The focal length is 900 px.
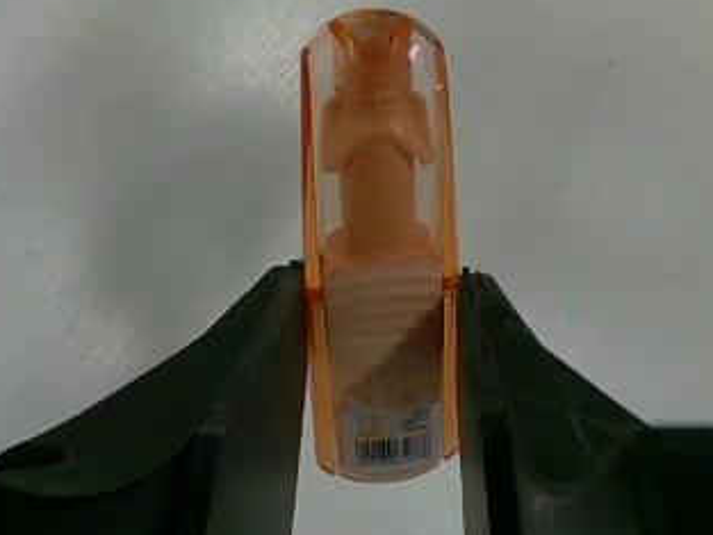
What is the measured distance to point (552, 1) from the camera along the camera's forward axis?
382 mm

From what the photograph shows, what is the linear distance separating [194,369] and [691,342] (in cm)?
32.3

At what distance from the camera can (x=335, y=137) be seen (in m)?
0.128

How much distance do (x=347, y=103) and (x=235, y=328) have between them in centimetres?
3.6

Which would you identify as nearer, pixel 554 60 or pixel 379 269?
pixel 379 269

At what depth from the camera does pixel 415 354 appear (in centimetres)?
14.3

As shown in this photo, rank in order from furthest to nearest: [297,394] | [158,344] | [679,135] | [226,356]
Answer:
[679,135] > [158,344] > [297,394] > [226,356]

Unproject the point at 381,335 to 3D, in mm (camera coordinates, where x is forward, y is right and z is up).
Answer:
(141, 4, -10)

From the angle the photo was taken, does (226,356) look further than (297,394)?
No

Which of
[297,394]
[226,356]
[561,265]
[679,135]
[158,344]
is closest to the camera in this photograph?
[226,356]

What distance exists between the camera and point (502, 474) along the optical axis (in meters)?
0.068

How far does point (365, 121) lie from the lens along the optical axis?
127mm

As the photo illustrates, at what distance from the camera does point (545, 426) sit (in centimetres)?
8.3

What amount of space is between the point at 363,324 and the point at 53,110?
0.213 metres

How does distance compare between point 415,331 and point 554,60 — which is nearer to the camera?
point 415,331

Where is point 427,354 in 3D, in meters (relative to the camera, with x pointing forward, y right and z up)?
(0.144, 0.011, -0.014)

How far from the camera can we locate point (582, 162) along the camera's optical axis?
0.376m

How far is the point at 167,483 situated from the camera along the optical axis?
6.9cm

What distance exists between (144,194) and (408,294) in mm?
201

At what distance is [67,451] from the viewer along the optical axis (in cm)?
7.9

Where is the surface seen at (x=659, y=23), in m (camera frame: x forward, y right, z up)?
(0.398, 0.141, 0.113)

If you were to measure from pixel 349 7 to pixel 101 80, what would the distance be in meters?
0.101
